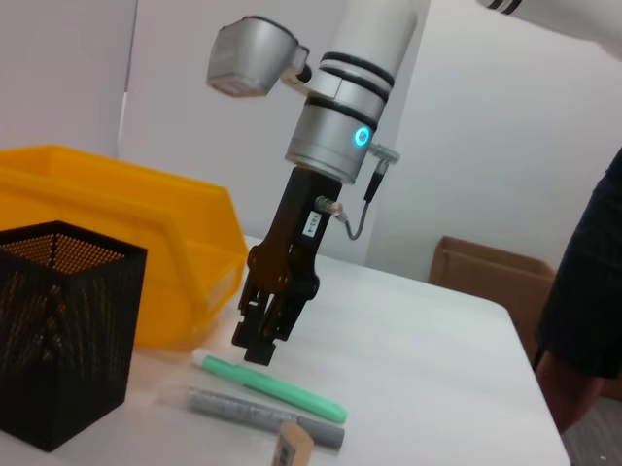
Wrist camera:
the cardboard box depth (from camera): 2.48 metres
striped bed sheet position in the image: no striped bed sheet in this image
